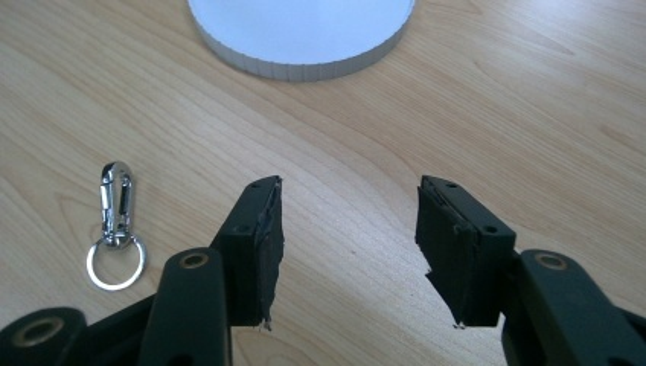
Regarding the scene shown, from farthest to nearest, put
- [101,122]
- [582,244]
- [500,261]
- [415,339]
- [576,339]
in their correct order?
[101,122] > [582,244] > [415,339] > [500,261] > [576,339]

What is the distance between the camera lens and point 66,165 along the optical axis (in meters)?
0.20

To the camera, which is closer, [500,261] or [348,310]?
[500,261]

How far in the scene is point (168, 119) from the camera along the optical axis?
210mm

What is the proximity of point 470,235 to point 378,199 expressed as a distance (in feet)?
0.39

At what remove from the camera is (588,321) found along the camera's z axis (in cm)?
5.2

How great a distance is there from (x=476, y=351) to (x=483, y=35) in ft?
0.70

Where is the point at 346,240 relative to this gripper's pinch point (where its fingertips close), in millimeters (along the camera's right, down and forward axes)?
(4, 25, 69)

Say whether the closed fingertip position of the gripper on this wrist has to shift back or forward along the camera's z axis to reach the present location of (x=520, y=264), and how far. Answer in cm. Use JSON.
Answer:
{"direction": "back", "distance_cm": 4.6}

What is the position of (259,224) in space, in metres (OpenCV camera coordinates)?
(-0.015, 0.010, 0.077)

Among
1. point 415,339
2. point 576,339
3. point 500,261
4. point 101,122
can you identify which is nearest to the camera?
point 576,339

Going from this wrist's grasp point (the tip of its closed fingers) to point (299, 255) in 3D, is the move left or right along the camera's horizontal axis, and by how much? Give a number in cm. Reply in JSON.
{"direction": "left", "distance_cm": 2.1}

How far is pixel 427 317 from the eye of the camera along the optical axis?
16.7 centimetres

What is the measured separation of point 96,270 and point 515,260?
7.53 inches

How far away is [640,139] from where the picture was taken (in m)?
0.21

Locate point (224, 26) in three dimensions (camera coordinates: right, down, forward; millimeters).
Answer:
(-66, -106, 224)

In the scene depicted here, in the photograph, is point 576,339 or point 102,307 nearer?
point 576,339

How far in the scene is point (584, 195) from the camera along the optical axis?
195mm

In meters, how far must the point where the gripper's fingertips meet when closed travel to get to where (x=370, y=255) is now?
0.08

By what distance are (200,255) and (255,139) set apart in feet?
0.47

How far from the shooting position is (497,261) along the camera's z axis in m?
0.07

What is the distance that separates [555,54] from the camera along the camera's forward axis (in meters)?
0.24

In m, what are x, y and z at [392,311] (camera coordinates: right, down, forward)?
(0.035, 0.065, 0.167)

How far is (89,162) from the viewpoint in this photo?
0.646 ft

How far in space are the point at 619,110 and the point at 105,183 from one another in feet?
1.04

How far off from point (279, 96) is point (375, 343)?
15.7cm
